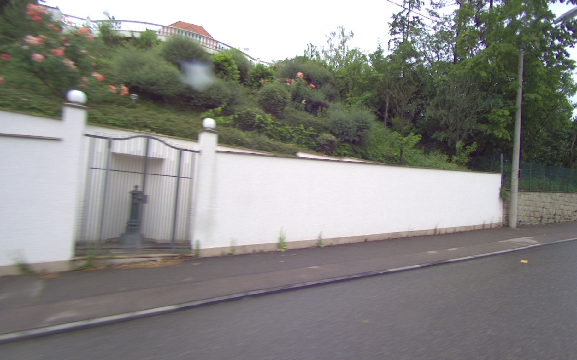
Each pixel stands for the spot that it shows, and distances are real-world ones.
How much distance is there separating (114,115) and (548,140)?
2261 cm

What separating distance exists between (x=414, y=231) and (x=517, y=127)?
8.48 m

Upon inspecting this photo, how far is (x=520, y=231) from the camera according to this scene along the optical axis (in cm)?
1121

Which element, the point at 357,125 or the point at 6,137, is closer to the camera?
the point at 6,137

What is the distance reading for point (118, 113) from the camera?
7.88 metres

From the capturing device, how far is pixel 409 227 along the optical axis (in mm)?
10515

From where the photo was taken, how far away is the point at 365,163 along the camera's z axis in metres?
9.49

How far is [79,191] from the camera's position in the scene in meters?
7.14

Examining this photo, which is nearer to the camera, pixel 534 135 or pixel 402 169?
pixel 402 169

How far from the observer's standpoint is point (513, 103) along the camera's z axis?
13752mm

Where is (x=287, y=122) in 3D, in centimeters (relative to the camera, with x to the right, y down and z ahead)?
(-5, -228, 1282)

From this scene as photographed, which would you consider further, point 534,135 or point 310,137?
point 534,135

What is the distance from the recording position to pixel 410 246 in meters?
8.18

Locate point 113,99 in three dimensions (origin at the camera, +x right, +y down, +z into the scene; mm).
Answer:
(-5364, -2365, 9637)

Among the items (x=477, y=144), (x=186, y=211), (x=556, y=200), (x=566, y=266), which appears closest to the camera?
(x=566, y=266)

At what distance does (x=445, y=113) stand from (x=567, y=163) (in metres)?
10.4

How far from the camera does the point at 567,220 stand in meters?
15.6

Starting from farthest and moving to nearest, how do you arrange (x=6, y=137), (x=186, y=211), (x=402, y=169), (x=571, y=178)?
(x=571, y=178) → (x=402, y=169) → (x=186, y=211) → (x=6, y=137)

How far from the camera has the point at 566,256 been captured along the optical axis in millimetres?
7498

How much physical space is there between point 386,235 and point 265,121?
5.71 m

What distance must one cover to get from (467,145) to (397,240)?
24.3ft

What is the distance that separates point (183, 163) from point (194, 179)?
156 centimetres

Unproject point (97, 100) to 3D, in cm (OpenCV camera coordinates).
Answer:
(-503, -201, 830)
